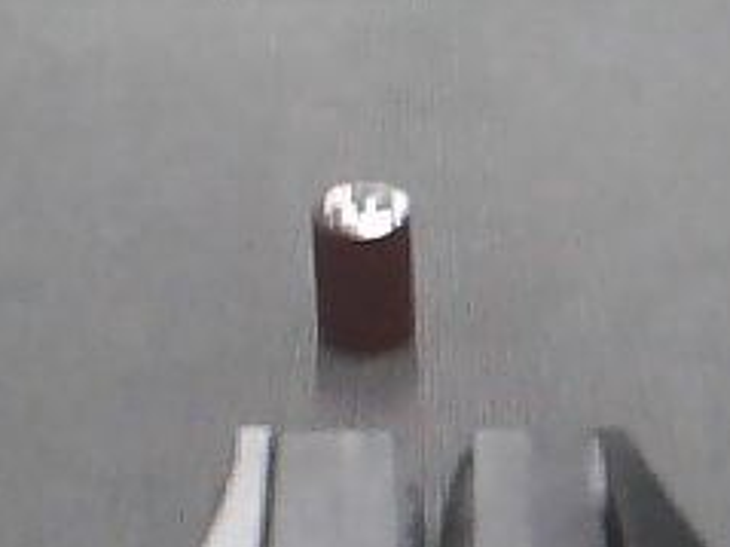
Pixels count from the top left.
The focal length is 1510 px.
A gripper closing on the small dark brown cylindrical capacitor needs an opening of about 1 inch.
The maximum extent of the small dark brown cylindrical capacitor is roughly 2 inches.
